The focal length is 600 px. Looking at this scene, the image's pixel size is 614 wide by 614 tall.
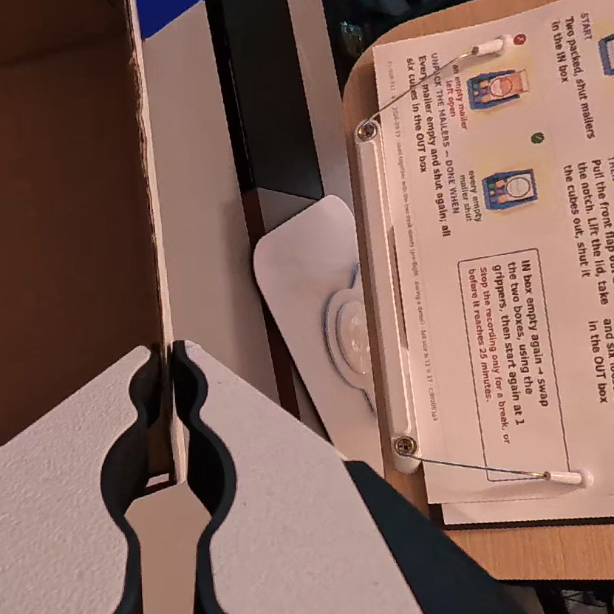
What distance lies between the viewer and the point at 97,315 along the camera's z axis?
0.547 feet

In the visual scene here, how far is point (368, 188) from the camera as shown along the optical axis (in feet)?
1.270

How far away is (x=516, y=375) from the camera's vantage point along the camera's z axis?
36.5 cm

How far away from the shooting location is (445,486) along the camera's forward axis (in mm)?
352

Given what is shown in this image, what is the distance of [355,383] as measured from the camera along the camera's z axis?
50.8 centimetres

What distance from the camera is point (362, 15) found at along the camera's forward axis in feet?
8.562

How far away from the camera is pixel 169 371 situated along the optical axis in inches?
5.03

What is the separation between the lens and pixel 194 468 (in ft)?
0.337
